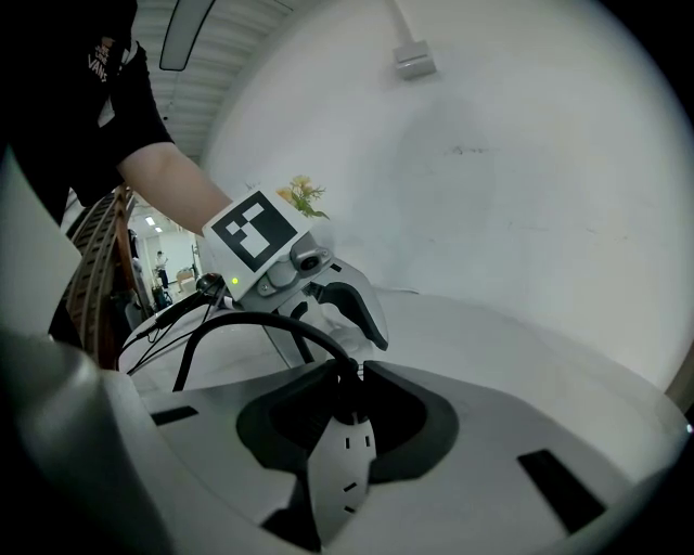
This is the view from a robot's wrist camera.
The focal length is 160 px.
**between the spot at (227, 210) and the spot at (227, 157) which is further from camera**
the spot at (227, 157)

**Of the spot at (493, 231) and the spot at (358, 226), which lies nearer to the camera?**
the spot at (493, 231)

**What is the depth value of the spot at (450, 260), in inches?**
roughly 12.6 inches

**Let me know the depth of the spot at (336, 144). In inches, please.**
roughly 16.0 inches

